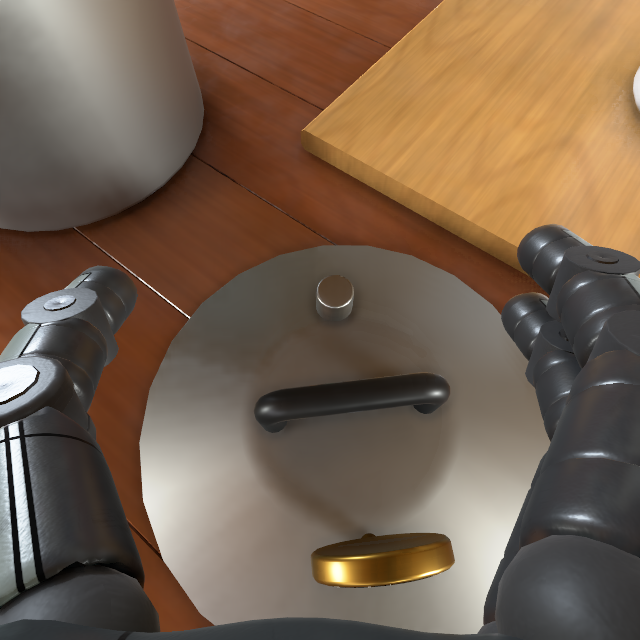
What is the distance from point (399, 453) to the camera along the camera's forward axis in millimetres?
222

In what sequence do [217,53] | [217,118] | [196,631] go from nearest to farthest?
[196,631]
[217,118]
[217,53]

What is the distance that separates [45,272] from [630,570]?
0.380 metres

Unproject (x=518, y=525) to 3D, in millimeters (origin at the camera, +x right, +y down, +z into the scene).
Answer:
(35, 37, 70)

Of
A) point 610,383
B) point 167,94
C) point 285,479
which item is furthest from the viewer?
point 167,94

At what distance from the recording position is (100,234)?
33.1cm

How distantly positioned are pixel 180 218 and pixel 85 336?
264mm

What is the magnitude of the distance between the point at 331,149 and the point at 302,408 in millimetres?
246

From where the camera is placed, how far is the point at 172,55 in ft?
0.986

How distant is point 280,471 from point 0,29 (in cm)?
27.6

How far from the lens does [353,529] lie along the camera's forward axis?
0.208 metres

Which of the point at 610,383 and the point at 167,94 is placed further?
the point at 167,94

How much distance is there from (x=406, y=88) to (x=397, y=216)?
13.4 centimetres

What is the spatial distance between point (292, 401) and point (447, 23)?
434 millimetres

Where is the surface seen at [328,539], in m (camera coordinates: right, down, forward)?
(0.004, 0.116, 0.208)

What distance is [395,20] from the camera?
0.448m

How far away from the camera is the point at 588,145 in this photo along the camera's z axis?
0.336 metres

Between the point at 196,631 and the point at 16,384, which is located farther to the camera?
the point at 16,384

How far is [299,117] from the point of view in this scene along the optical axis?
15.18 inches

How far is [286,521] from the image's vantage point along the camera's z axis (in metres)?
0.212

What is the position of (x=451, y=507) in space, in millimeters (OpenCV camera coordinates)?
(72, 103, 215)

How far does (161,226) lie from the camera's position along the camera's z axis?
0.334 metres

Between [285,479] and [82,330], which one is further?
[285,479]
